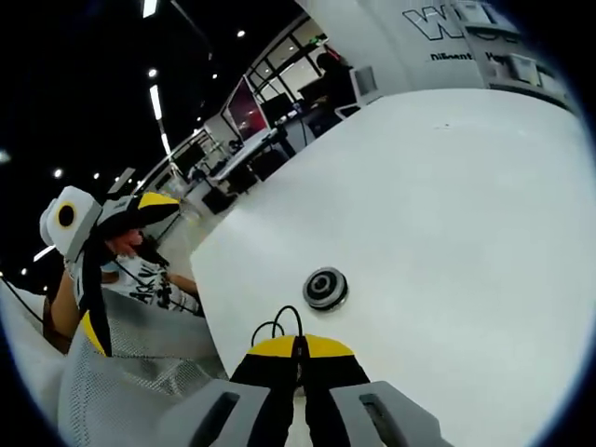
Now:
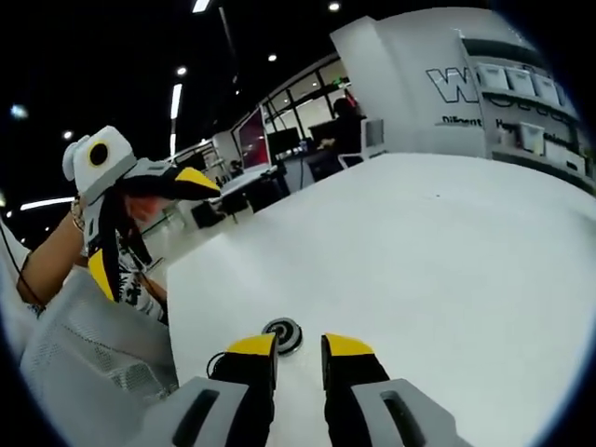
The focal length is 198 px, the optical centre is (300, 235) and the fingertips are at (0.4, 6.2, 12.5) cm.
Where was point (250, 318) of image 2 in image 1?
[284, 283]
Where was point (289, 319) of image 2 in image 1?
[330, 268]
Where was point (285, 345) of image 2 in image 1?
[329, 298]
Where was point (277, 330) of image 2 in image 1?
[318, 283]
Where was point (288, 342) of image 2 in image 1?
[332, 294]
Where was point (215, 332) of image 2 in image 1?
[252, 307]
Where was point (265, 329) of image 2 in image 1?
[305, 286]
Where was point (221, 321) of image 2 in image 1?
[255, 294]
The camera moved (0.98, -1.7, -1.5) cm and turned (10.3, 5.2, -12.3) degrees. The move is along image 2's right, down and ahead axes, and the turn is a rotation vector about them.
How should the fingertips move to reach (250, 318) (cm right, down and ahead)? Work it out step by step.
Match in image 1: (284, 283)
Lens distortion: small
Without the rotation = (284, 283) rotated by (-10.3, -5.2, 12.3) degrees = (250, 317)
Parallax in y = 317 - 318 = -1 px, too small to triangulate
Depth ≈ 23.5 cm
Right of the camera ≈ -6.6 cm
Down from the camera ≈ 10.8 cm
From the fingertips = (right, down, depth) - fingertips = (-6.6, 10.8, 23.5) - (0.4, 6.2, 12.5) = (-7.0, 4.6, 11.0) cm
Is that point where the fingertips would close? no
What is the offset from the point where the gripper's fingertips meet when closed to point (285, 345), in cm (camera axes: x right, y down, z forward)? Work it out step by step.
Match in image 1: (329, 298)
Lens distortion: too large to triangulate
Depth ≈ 17.1 cm
Right of the camera ≈ -1.5 cm
Down from the camera ≈ 10.6 cm
From the fingertips = (right, down, depth) - fingertips = (-1.5, 10.6, 17.1) - (0.4, 6.2, 12.5) = (-1.9, 4.4, 4.6) cm
Is that point where the fingertips would close? no
